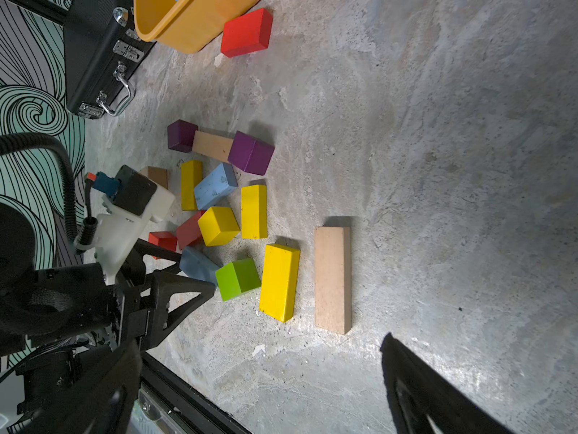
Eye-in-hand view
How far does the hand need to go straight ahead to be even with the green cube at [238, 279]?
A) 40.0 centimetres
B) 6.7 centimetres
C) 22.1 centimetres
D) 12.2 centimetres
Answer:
D
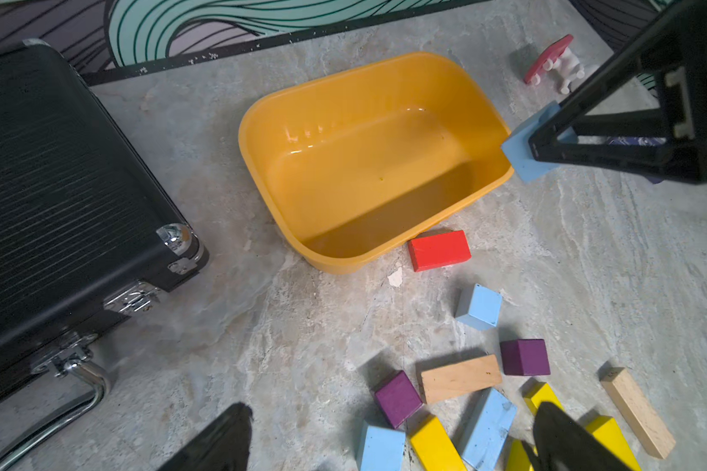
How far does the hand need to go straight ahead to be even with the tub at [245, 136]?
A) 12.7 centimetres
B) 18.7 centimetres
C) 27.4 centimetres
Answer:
B
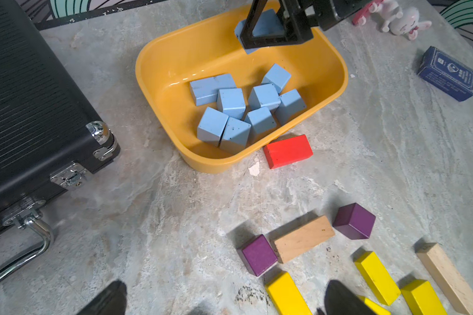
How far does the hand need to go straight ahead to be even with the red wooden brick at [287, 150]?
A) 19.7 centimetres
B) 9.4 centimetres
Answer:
A
